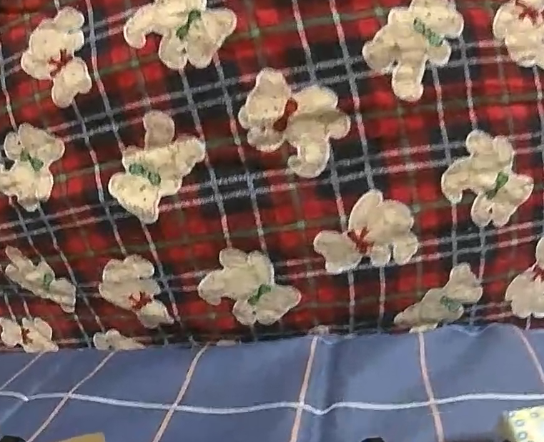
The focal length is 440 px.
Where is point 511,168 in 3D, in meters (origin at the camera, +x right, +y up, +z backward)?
(0.179, 0.048, -0.294)

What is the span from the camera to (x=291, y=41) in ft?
0.907

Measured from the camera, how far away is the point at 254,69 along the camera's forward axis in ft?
0.929

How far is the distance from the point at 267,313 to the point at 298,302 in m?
0.027

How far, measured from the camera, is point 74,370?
13.40 inches

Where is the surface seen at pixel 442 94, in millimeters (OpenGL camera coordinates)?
(119, 91, -282)

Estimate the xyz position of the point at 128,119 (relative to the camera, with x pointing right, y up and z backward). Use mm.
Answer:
(-99, 76, -298)

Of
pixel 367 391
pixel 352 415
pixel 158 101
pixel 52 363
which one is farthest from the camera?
pixel 52 363

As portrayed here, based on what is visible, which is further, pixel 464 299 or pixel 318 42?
pixel 464 299

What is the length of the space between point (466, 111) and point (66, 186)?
0.300 m

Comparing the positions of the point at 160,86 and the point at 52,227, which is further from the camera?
the point at 52,227

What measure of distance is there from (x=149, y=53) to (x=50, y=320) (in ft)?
0.896

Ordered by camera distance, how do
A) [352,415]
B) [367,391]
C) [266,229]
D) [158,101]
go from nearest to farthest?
[352,415], [367,391], [158,101], [266,229]

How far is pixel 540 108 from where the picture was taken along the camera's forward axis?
278 mm

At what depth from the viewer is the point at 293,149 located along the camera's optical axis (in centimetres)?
30.0

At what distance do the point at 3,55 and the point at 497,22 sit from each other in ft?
1.209

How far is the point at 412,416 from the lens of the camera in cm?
24.0

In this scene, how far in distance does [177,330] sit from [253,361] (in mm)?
77

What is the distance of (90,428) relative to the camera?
25.6cm

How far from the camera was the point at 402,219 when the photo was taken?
31.0 centimetres

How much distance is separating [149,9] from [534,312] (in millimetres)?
382

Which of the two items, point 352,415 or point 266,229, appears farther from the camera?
point 266,229

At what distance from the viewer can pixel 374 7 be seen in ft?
0.876
